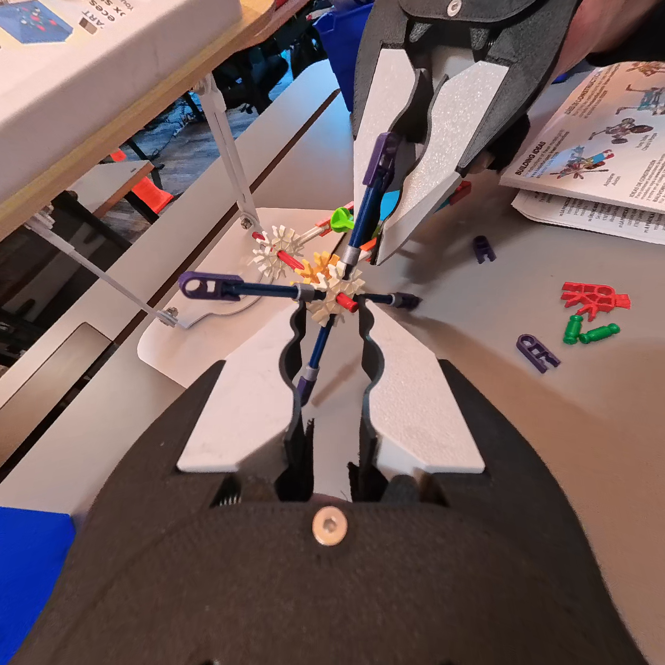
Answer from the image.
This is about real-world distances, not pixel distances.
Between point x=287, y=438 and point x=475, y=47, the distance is 174 millimetres.
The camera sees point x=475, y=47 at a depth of 121 millimetres.
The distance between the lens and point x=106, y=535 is 51 millimetres.
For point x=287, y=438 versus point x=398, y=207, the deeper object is point x=398, y=207.
